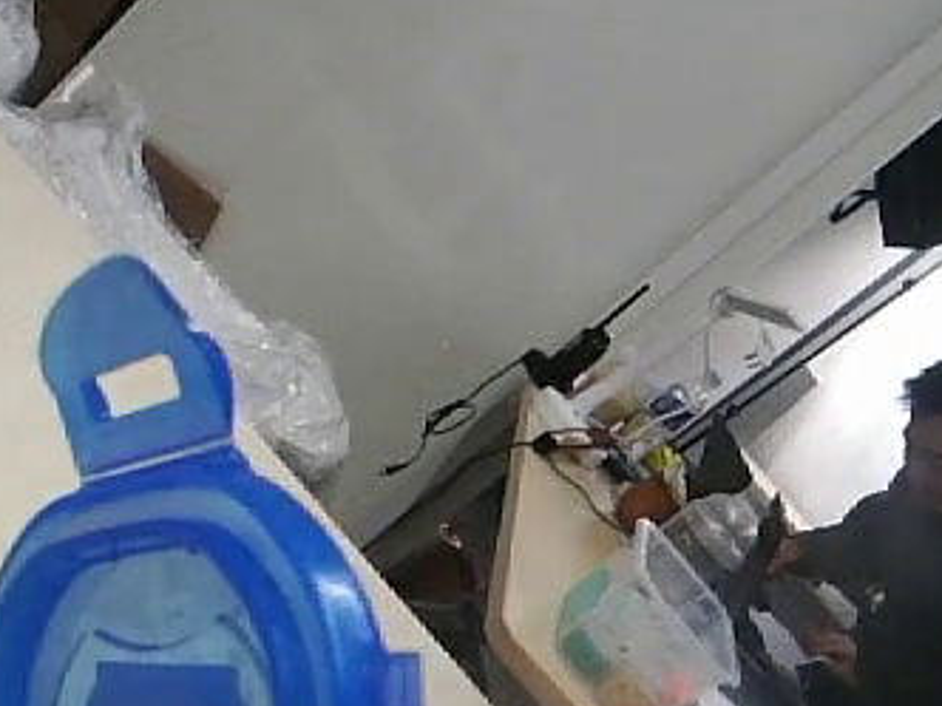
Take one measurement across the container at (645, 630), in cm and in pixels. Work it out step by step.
Physical size ≈ 15.5 cm
Edges: (591, 574), (697, 696)
Size in the image = sqrt((697 - 591)^2 + (696 - 574)^2) = 162 px
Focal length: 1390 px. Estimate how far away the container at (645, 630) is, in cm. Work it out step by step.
Depth = focal length * physical size / size in the image = 1390 * 15.5 / 162 = 133.0 cm
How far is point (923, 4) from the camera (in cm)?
227.9
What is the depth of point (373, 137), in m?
2.516
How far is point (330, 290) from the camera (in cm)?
261.3
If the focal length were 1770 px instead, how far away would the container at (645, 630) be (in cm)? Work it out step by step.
Depth = focal length * physical size / size in the image = 1770 * 15.5 / 162 = 169.4 cm
